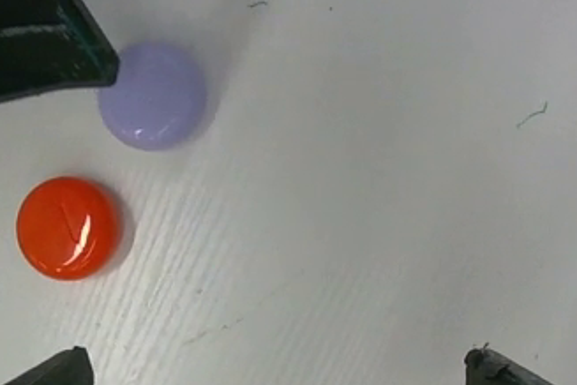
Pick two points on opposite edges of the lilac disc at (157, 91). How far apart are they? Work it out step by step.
Actual span ~ 5.1 cm
Edges: (130, 145), (180, 48)
Apparent span = sqrt((180 - 130)**2 + (145 - 48)**2) = 109 px
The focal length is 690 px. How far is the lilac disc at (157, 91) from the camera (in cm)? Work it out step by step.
Distance = focal length * actual span / apparent span = 690 * 5.1 / 109 = 32.3 cm
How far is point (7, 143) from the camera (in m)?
0.341
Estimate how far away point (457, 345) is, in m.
0.315
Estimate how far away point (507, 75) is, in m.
0.308
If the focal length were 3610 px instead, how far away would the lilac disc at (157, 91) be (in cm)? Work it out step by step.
Distance = focal length * actual span / apparent span = 3610 * 5.1 / 109 = 168.9 cm
